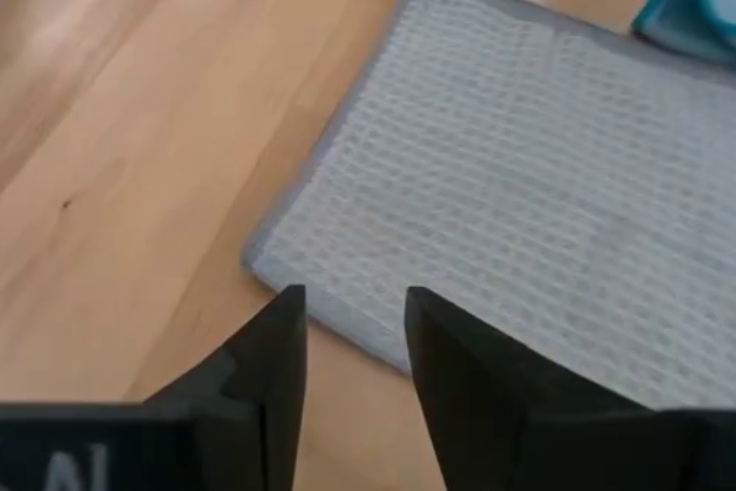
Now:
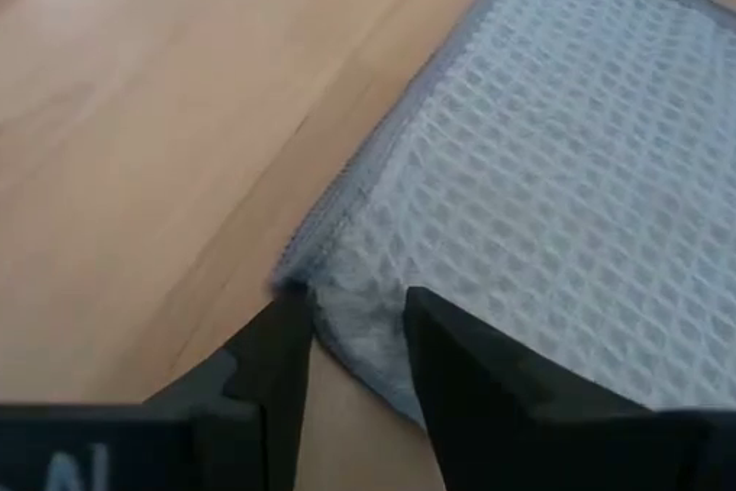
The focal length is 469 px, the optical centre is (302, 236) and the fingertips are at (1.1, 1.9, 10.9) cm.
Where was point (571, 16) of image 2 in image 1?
[439, 50]
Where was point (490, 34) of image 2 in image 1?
[378, 79]
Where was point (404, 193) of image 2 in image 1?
[321, 202]
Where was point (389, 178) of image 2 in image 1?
[306, 195]
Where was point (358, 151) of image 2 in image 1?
[289, 179]
